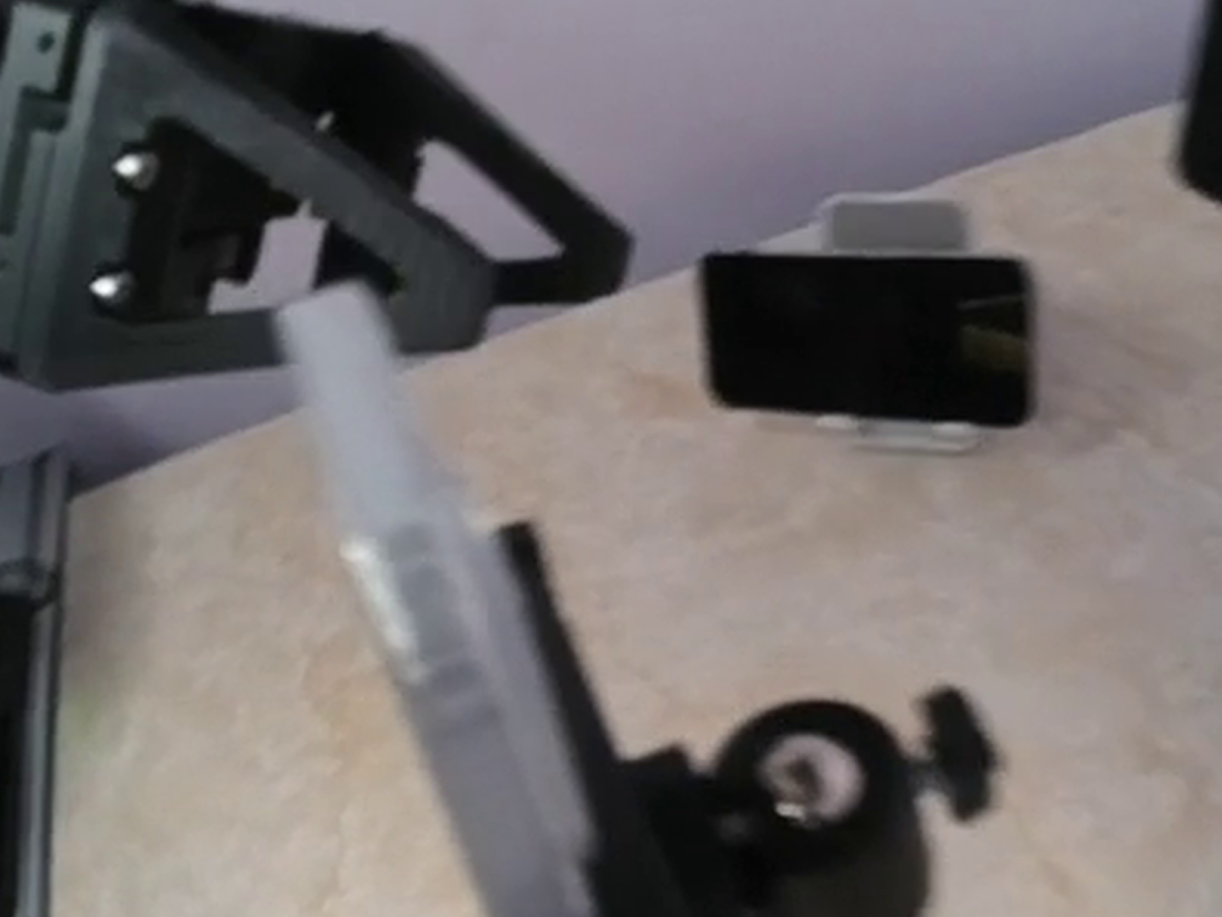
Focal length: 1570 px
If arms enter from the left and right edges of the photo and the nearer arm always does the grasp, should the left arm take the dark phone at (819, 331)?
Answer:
No.
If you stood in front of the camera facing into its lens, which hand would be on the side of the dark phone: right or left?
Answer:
Left.
